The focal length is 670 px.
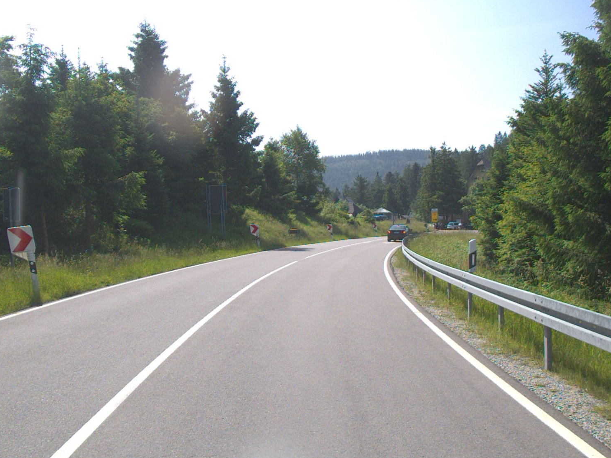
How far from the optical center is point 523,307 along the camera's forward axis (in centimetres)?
844

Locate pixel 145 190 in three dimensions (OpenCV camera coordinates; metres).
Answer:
(-8.83, -2.05, 36.53)

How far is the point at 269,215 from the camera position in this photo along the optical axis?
195 feet

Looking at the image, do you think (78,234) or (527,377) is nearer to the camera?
(527,377)

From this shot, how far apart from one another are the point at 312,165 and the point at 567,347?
2794 inches

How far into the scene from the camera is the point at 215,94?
4752cm

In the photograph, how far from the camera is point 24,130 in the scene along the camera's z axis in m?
25.5

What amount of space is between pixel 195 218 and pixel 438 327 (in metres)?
33.1

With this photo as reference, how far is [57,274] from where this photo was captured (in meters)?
15.1

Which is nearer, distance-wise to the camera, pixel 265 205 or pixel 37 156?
pixel 37 156

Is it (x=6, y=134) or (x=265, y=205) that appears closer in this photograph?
(x=6, y=134)

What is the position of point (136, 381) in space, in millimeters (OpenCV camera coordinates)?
(-1722, 1483, 6764)

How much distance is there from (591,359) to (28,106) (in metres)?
23.4

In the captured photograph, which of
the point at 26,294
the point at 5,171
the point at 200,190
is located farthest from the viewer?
the point at 200,190

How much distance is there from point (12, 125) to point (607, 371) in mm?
23792

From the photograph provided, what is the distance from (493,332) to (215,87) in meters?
40.9

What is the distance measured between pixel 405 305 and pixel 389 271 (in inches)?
378

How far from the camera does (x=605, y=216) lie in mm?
19122

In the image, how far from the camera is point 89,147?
29724 millimetres

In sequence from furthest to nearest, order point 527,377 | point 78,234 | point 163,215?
1. point 163,215
2. point 78,234
3. point 527,377

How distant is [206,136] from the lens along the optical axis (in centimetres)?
4636

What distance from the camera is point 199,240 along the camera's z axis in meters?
36.9

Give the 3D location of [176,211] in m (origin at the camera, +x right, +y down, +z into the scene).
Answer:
(-8.14, -1.06, 41.96)
